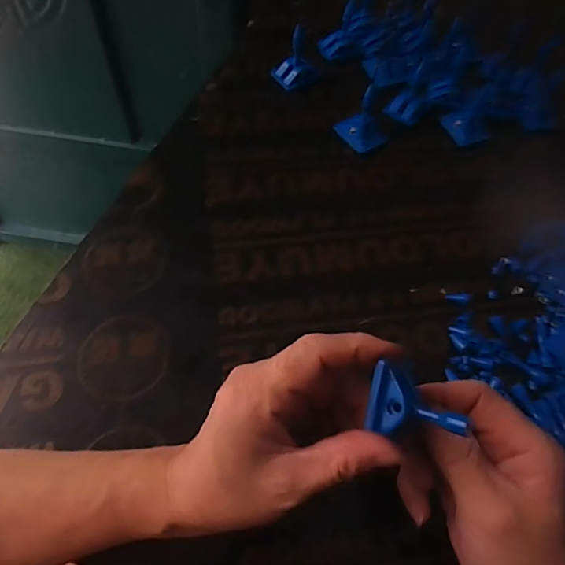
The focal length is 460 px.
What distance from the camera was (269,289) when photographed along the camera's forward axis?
37.0 cm

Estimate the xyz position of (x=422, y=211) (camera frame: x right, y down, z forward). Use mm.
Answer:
(126, -64, 412)

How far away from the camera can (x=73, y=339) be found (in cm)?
33.7

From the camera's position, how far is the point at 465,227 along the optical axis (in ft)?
1.34

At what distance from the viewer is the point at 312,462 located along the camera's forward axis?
0.21 m

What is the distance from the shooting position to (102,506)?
232 mm

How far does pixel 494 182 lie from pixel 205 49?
0.48 metres

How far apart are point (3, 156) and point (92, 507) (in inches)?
43.59

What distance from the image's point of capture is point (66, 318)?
0.34 m

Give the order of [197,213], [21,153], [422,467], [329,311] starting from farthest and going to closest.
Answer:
[21,153], [197,213], [329,311], [422,467]

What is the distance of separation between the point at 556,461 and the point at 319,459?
0.399 ft

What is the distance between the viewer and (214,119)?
0.46 meters

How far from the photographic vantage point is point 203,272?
1.223ft

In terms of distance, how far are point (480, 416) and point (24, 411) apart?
288 millimetres

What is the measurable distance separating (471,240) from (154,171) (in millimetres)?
290

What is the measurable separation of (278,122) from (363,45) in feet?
0.48

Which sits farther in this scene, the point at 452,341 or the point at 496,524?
the point at 452,341

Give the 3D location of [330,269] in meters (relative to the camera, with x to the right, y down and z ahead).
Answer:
(0.040, -0.011, 0.383)

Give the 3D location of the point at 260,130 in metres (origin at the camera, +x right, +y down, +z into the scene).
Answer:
(-0.022, -0.152, 0.459)

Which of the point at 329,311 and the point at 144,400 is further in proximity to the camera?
the point at 329,311

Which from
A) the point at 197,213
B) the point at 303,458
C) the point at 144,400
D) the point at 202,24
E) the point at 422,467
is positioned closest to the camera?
the point at 303,458

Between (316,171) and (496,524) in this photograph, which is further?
(316,171)

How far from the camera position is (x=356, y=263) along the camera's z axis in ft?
1.27
